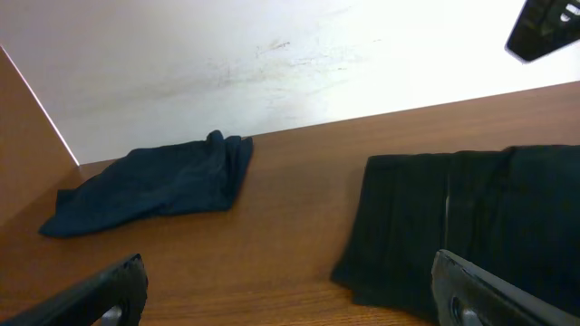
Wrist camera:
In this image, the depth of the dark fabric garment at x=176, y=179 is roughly 47.3 centimetres.
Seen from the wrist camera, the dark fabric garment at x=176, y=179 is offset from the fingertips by 18.6 centimetres to the left.
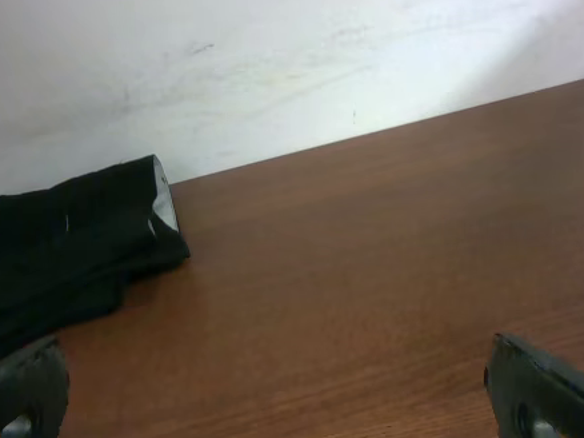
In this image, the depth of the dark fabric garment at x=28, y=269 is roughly 45.2 centimetres.
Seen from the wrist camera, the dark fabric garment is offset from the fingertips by 26.5 centimetres to the left.
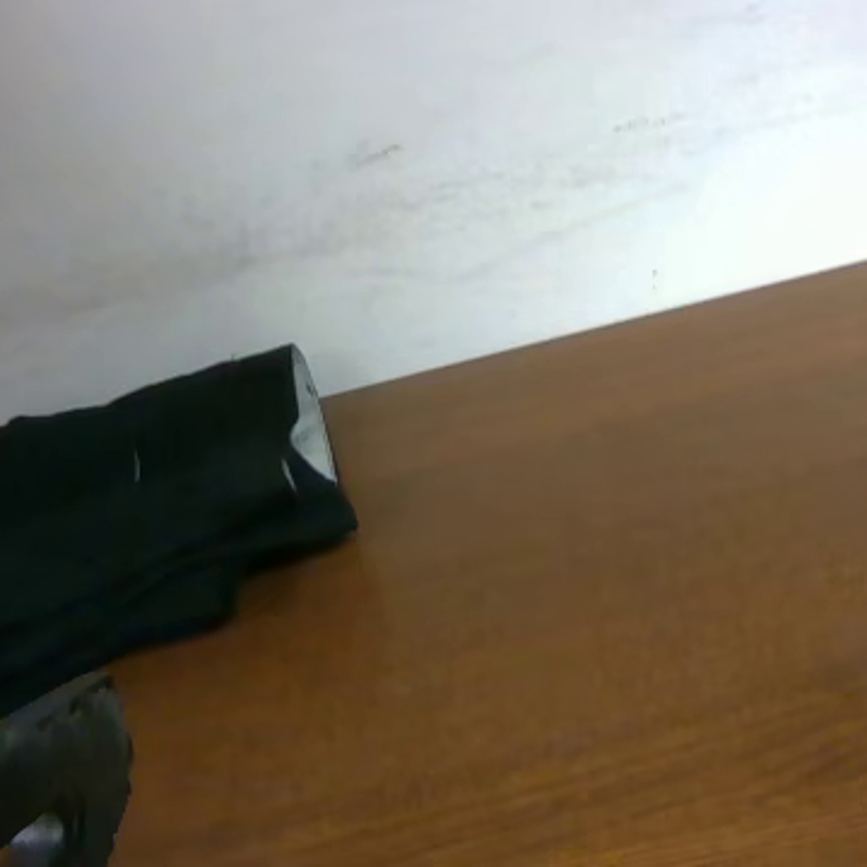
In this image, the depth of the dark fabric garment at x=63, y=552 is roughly 44.8 centimetres.
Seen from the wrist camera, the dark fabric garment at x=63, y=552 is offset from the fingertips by 26.0 centimetres to the left.
